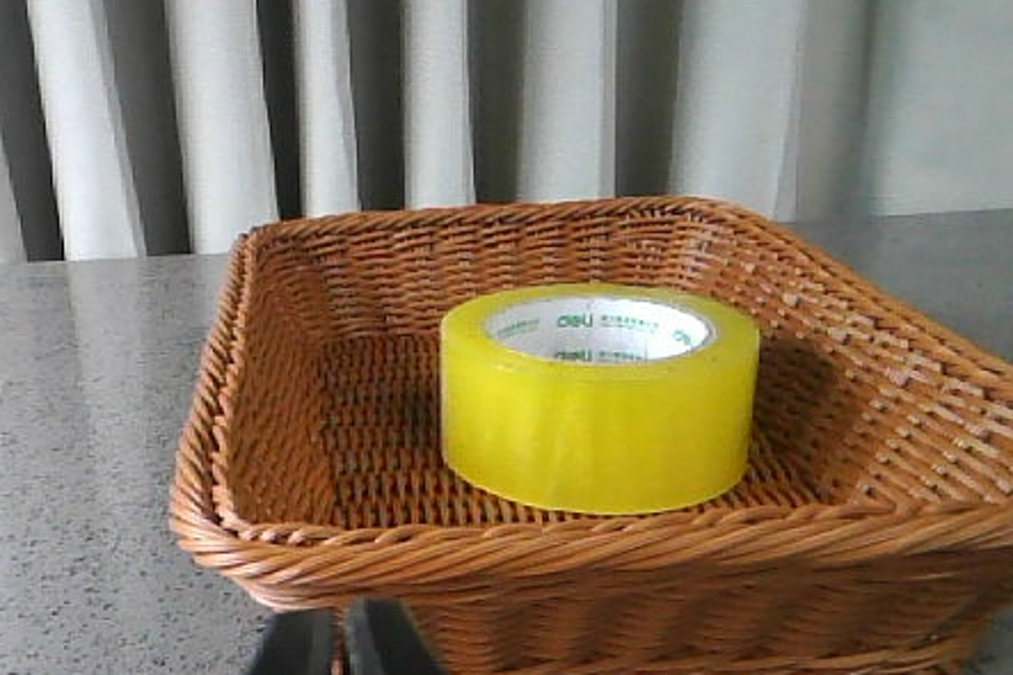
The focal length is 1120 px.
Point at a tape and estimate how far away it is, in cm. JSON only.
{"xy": [593, 396], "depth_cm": 35.8}
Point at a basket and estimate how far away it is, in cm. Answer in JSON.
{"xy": [913, 488], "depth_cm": 34.8}
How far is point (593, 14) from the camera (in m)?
0.713
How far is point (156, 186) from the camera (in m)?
0.775
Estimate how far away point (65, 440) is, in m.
0.483
